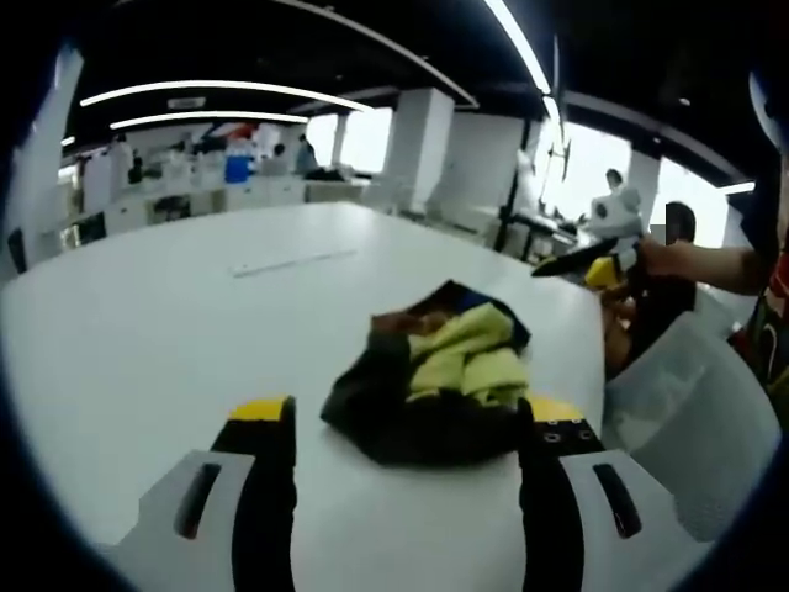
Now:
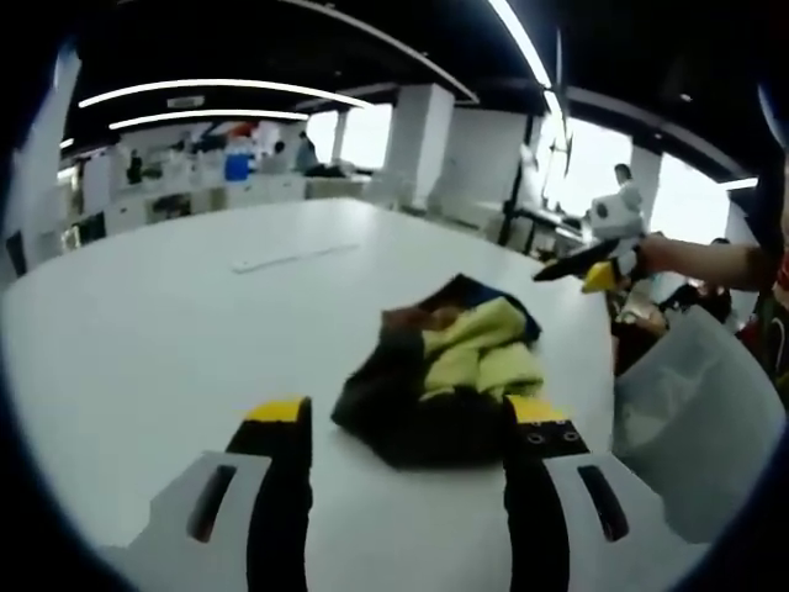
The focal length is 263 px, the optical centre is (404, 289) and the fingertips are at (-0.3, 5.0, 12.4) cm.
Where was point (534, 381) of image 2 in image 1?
[520, 385]
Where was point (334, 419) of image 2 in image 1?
[324, 419]
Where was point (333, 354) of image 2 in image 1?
[325, 356]
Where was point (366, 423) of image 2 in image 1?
[355, 423]
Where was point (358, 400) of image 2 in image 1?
[347, 401]
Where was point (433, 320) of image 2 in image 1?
[420, 324]
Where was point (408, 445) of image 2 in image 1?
[396, 445]
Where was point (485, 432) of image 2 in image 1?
[471, 433]
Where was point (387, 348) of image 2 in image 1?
[374, 352]
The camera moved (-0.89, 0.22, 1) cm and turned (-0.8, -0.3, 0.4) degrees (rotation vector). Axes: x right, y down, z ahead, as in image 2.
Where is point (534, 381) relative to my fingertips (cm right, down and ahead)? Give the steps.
Match in image 1: (520, 385)
Lens distortion: too large to triangulate
Depth ≈ 20.9 cm
Right of the camera ≈ 11.9 cm
Down from the camera ≈ 8.5 cm
Offset = (right, down, depth) - fingertips = (11.9, 8.5, 20.9) - (-0.3, 5.0, 12.4) = (12.2, 3.5, 8.5) cm
Is that point where the fingertips would close? no
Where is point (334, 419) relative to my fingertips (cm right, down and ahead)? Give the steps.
Match in image 1: (324, 419)
Lens distortion: too large to triangulate
Depth ≈ 18.1 cm
Right of the camera ≈ -5.4 cm
Down from the camera ≈ 10.1 cm
Offset = (right, down, depth) - fingertips = (-5.4, 10.1, 18.1) - (-0.3, 5.0, 12.4) = (-5.1, 5.1, 5.7) cm
Is that point where the fingertips would close? no
